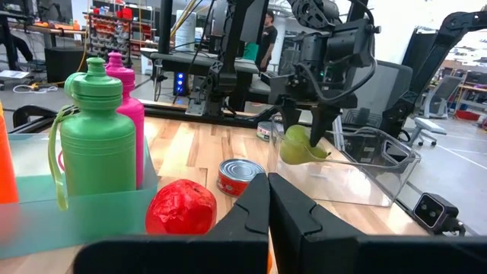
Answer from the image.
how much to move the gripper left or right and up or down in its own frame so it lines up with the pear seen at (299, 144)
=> right 8.5 centimetres, down 10.5 centimetres
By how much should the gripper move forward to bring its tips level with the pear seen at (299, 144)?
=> 31.5 centimetres
